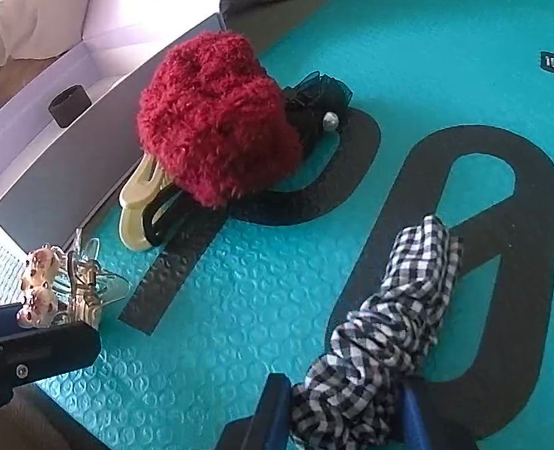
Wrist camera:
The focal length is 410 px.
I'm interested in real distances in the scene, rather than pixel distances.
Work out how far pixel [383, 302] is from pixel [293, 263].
That's roughly 6.4 cm.
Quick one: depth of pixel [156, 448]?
That's 13.5 cm.
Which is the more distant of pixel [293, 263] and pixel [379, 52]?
The more distant is pixel [379, 52].
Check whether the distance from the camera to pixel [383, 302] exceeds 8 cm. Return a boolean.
true
